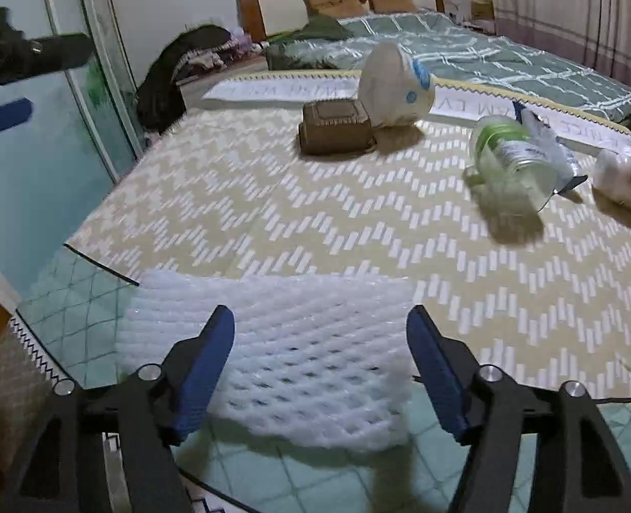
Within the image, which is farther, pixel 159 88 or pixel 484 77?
pixel 159 88

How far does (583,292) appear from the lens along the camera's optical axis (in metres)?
0.146

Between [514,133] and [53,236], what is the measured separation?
2.596 ft

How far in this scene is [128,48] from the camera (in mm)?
1509

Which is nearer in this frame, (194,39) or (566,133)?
(566,133)

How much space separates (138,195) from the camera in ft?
0.904

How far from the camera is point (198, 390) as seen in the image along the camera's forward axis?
0.077 metres

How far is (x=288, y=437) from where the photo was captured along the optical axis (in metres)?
0.122

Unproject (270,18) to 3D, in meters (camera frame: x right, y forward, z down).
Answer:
(-0.325, 1.730, -1.674)

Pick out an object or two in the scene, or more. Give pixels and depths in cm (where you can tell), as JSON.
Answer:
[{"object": "white foam net", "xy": [292, 347]}, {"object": "brown box", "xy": [335, 135], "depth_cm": 25.6}, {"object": "white cup", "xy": [393, 83], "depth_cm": 25.0}, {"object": "clear green-labelled bottle", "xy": [511, 159]}, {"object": "patterned tablecloth", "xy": [272, 224], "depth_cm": 22.1}]

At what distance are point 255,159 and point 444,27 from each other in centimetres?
239.2

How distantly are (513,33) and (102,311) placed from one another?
11.698 ft

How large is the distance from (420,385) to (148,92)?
2.122m

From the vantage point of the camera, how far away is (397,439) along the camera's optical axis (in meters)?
0.119

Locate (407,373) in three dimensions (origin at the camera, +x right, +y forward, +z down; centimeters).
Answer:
(4.3, 13.4, 5.5)

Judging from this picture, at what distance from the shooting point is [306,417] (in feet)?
0.401

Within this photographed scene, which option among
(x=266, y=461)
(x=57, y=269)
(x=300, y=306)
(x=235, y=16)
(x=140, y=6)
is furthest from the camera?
(x=235, y=16)

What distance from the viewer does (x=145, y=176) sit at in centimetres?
29.9
